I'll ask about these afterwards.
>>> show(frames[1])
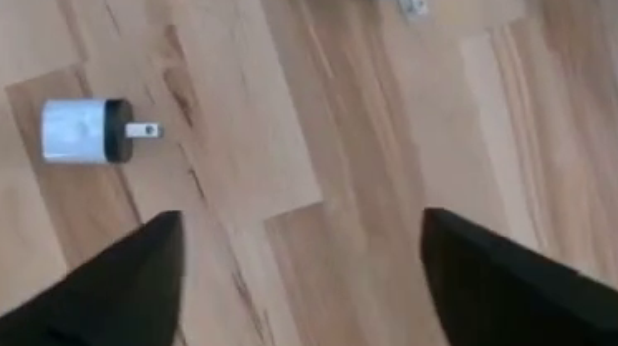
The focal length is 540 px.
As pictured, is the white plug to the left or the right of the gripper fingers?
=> Left.
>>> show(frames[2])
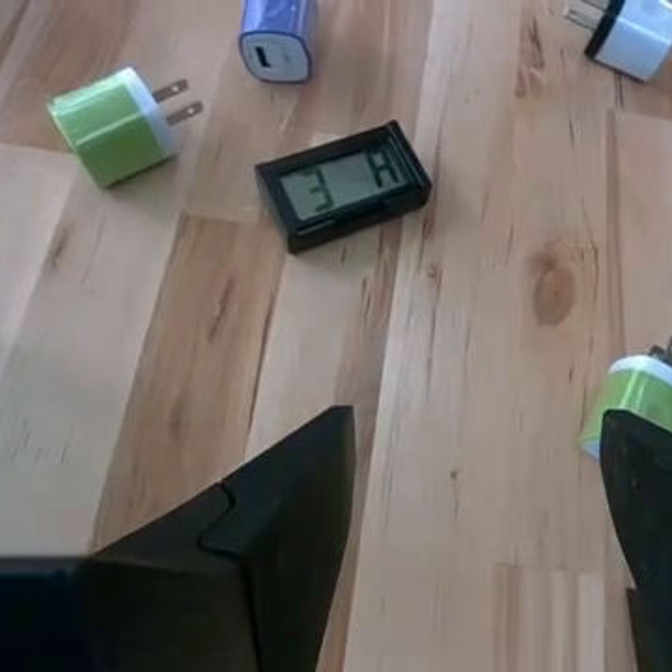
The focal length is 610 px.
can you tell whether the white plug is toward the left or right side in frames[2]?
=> Right.
